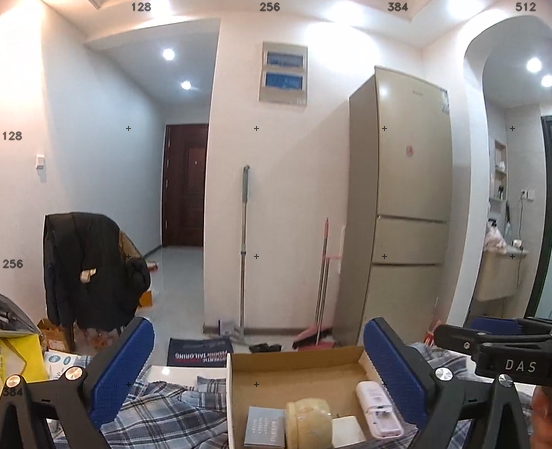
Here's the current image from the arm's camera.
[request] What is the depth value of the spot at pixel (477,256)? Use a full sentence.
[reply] The distance between the lens and the spot at pixel (477,256) is 1.39 m.
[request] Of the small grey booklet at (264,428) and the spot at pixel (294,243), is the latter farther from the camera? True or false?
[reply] True
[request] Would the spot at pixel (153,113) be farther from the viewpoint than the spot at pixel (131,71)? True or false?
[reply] True
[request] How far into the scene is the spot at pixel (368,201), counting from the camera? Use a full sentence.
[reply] The depth of the spot at pixel (368,201) is 1.33 m.
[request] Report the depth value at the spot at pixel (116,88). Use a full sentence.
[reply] The depth of the spot at pixel (116,88) is 2.11 m.
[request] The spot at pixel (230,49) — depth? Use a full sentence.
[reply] The picture puts the spot at pixel (230,49) at a depth of 1.49 m.
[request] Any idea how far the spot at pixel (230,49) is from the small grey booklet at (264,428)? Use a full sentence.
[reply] Going straight from the spot at pixel (230,49) to the small grey booklet at (264,428) covers 1.97 m.
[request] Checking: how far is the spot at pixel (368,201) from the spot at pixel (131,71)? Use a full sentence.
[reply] distance from the spot at pixel (368,201) to the spot at pixel (131,71) is roughly 2.89 m
